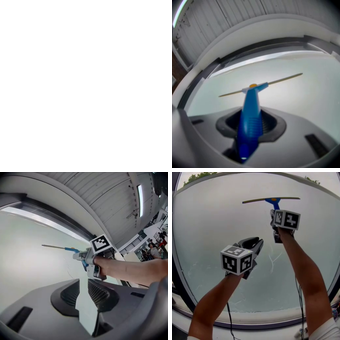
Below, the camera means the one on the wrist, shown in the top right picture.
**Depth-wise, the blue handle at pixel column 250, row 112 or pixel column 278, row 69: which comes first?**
the blue handle at pixel column 250, row 112

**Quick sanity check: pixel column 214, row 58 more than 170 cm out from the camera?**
nope

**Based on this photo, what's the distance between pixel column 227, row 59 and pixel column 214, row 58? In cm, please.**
approx. 38.5 cm

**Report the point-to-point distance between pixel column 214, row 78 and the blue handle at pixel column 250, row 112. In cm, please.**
approx. 51.8 cm

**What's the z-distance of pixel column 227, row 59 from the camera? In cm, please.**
approx. 79.3 cm

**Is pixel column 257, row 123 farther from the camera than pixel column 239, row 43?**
nope

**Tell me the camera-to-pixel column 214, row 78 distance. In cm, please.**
approx. 38.9 cm

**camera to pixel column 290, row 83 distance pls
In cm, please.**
approx. 15.9 cm

